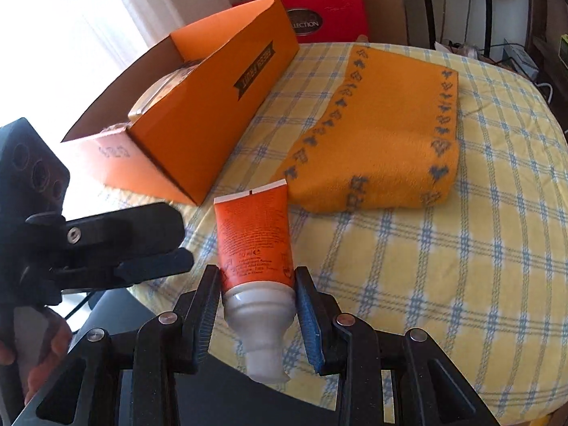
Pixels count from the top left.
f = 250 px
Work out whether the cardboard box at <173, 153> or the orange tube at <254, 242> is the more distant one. cardboard box
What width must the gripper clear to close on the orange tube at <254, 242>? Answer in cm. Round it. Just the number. 4
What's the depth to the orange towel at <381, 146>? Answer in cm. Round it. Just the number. 14
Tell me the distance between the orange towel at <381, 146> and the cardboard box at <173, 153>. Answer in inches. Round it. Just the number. 6
